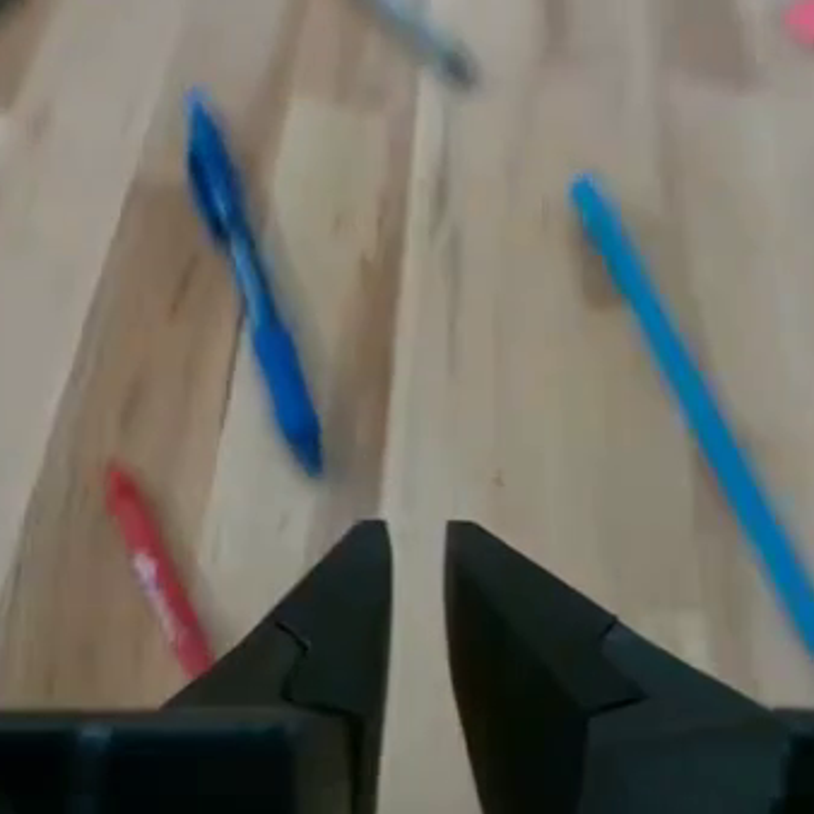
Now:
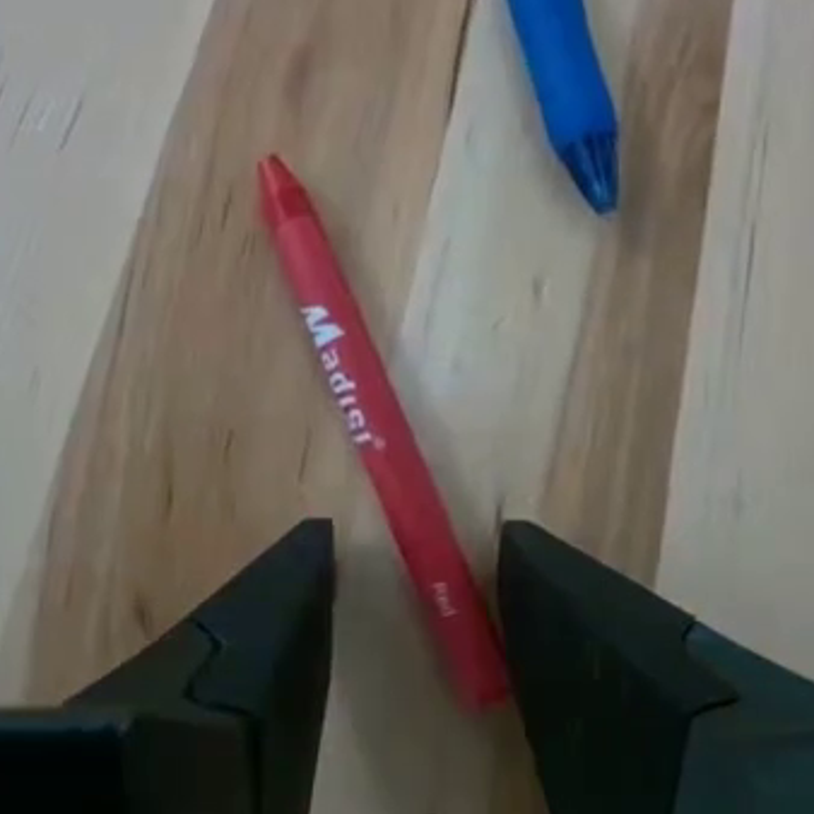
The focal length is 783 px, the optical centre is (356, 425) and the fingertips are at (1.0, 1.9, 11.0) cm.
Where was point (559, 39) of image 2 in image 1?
[285, 375]
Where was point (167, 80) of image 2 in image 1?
[45, 414]
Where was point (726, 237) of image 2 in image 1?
[397, 478]
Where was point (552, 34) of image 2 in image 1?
[281, 373]
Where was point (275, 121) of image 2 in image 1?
[115, 438]
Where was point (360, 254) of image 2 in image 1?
[171, 512]
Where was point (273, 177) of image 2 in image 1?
[112, 480]
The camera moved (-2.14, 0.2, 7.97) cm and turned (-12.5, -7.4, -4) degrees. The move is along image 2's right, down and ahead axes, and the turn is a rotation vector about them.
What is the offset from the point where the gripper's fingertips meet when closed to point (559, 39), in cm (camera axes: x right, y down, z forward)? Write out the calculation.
Match in image 1: (285, 375)
Lens distortion: small
With the camera's turn undone = (285, 375) rotated by (12.5, 7.4, 4) degrees = (396, 197)
Parallax in x = 396 - 559 = -163 px
Pixels from centre = 396 - 356 = 40 px
Depth = (focal length * move right - pixels from centre * move ahead) / parallax = (783 * (-2.14) - 40 * 7.97) / (-163) = (-1675.62 - 318.8) / (-163) = -1994.42 / (-163) = 12.2 cm
Right of the camera = (x - centre x) * depth / focal length = (559 - 356) * 12.2 / 783 = 3.2 cm
Down from the camera = (y - centre y) * depth / focal length = (39 - 425) * 12.2 / 783 = -6.0 cm
Offset = (right, down, depth) - fingertips = (3.2, -6.0, 12.2) - (1.0, 1.9, 11.0) = (2.2, -7.9, 1.2) cm
Would the fingertips close on that exact spot? no
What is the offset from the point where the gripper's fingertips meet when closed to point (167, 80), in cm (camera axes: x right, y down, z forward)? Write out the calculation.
Match in image 1: (45, 414)
Lens distortion: small
With the camera's turn undone = (45, 414) rotated by (12.5, 7.4, 4) degrees = (157, 226)
Parallax in y = 226 - 80 = 146 px
Pixels from centre = 226 - 425 = -199 px
Depth = (focal length * move down - pixels from centre * move ahead) / parallax = (783 * 0.2 - (-199) * 7.97) / 146 = (156.6 - (-1586.03)) / 146 = 1742.63 / 146 = 11.9 cm
Right of the camera = (x - centre x) * depth / focal length = (167 - 356) * 11.9 / 783 = -2.9 cm
Down from the camera = (y - centre y) * depth / focal length = (80 - 425) * 11.9 / 783 = -5.2 cm
Offset = (right, down, depth) - fingertips = (-2.9, -5.2, 11.9) - (1.0, 1.9, 11.0) = (-3.9, -7.1, 0.9) cm
Would the fingertips close on that exact spot? no
